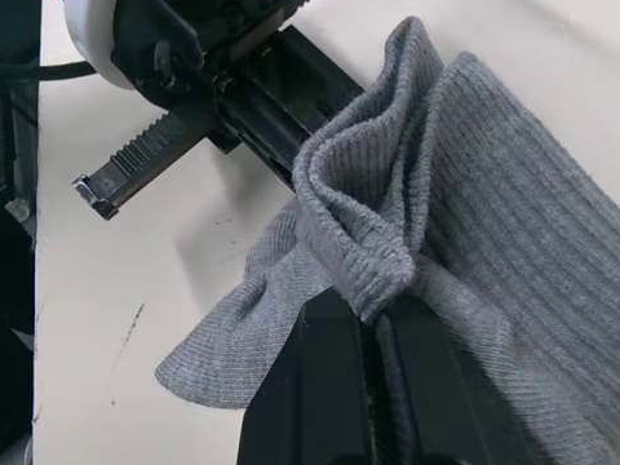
From the lens, pixel (62,457) is about 6.7 in away.
In the real scene, pixel (150,275) and pixel (580,227) are separated by 6.1 in, point to point.
Pixel (572,324) has a depth from the camera of 3.7 in.
